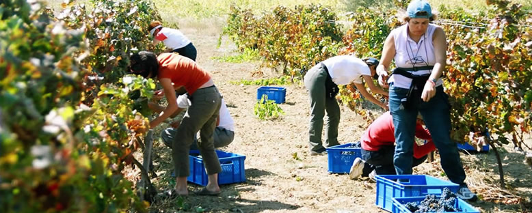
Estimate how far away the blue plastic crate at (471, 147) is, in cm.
701.2
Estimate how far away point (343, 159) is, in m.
6.344
